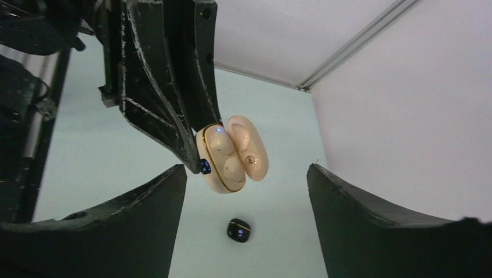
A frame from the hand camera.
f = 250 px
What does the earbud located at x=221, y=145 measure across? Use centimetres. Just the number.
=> 1.5
